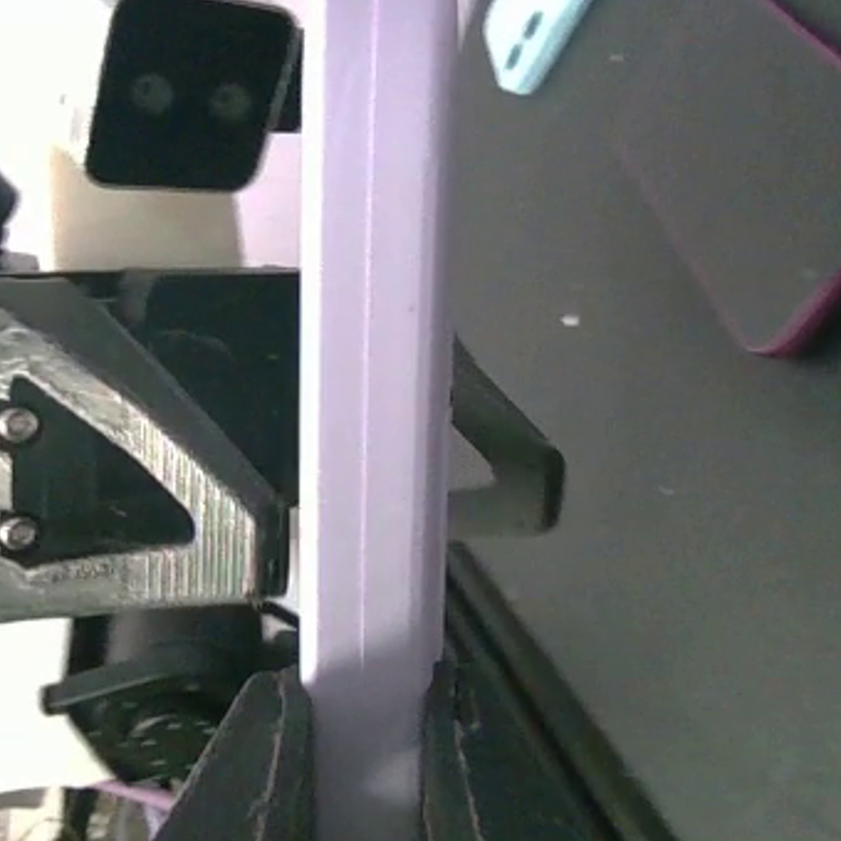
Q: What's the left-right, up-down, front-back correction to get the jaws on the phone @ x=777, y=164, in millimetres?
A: Right by 122 millimeters, then up by 7 millimeters, then forward by 212 millimeters.
